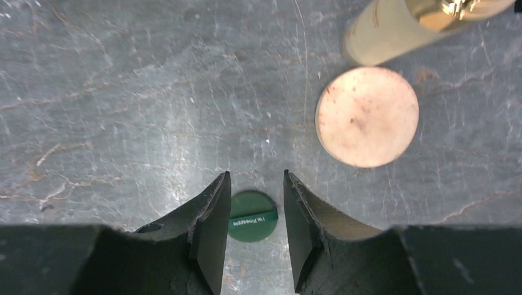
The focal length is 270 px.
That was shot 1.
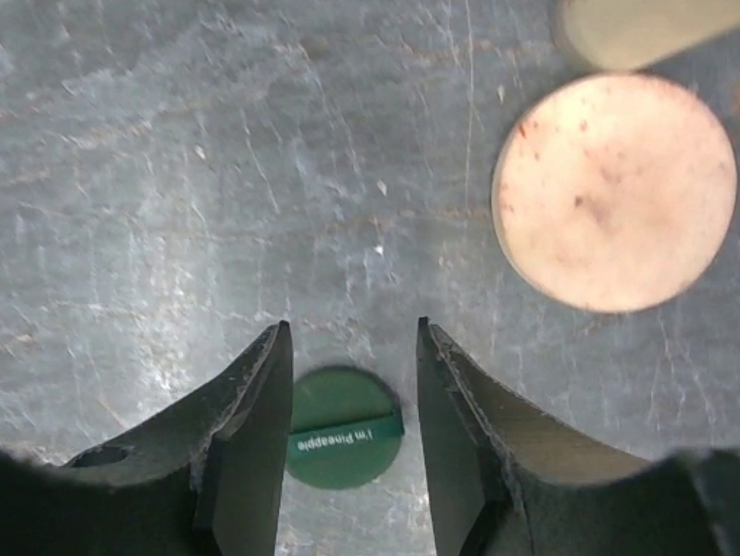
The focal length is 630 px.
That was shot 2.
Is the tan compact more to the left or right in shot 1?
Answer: right
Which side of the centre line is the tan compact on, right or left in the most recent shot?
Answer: right
